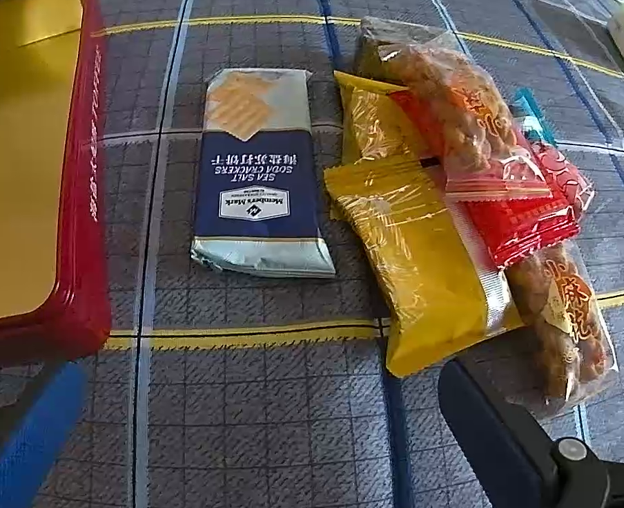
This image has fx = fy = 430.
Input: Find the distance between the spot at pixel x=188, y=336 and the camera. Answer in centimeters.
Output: 16.6cm
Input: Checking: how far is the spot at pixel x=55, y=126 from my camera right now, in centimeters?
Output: 20.4cm
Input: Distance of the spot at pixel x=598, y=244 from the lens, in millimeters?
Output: 215mm
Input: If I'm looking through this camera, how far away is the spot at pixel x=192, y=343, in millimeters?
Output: 165mm
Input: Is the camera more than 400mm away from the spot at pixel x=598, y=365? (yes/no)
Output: No
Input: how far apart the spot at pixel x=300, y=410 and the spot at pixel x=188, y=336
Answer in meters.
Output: 0.054m
